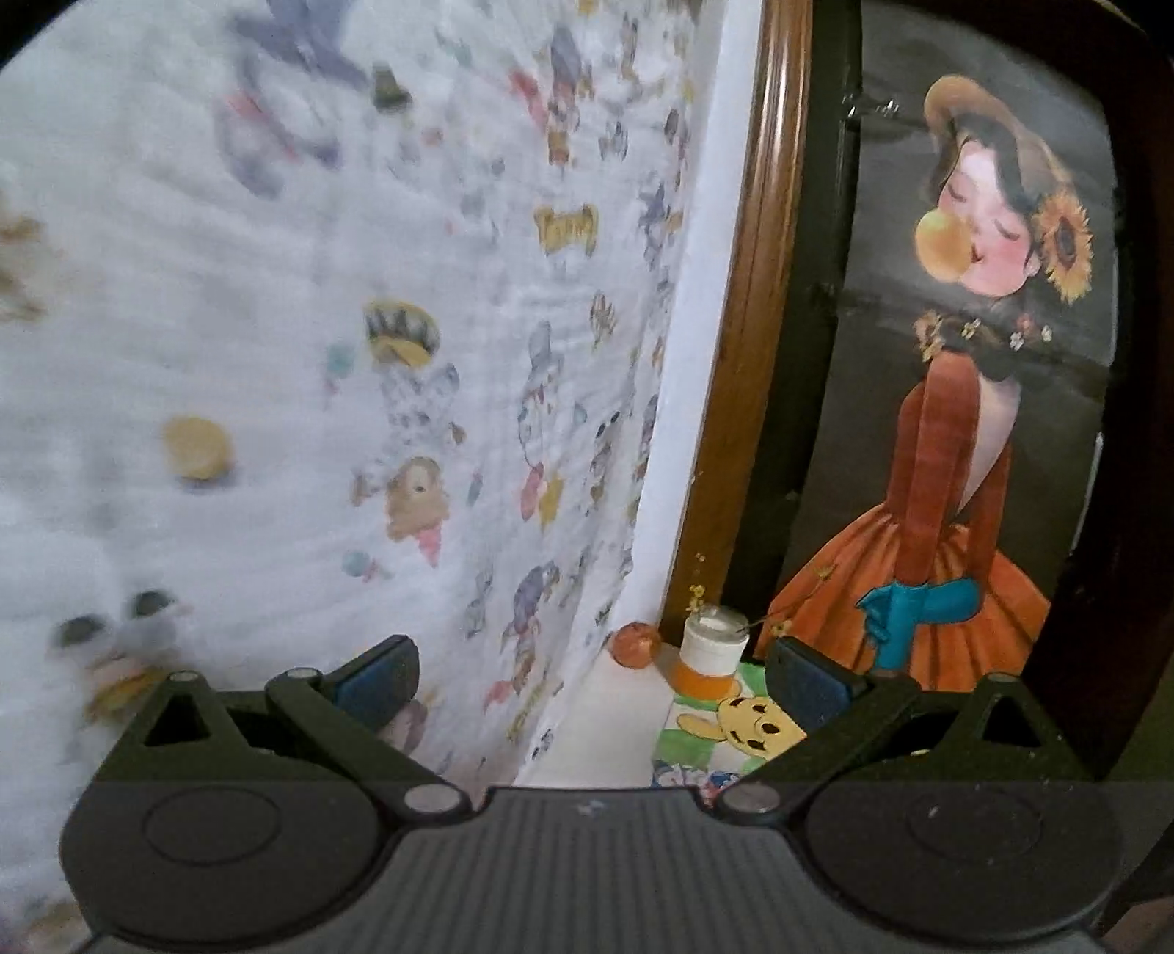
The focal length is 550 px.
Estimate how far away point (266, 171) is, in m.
0.088
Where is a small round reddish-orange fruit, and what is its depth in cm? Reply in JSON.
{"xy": [635, 644], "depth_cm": 70.4}
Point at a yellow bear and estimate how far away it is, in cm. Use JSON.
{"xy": [742, 727], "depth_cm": 61.8}
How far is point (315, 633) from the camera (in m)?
0.142
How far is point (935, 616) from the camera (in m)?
0.861
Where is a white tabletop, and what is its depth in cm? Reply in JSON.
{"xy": [588, 742], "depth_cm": 55.1}
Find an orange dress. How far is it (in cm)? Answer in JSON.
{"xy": [963, 453], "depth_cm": 79.2}
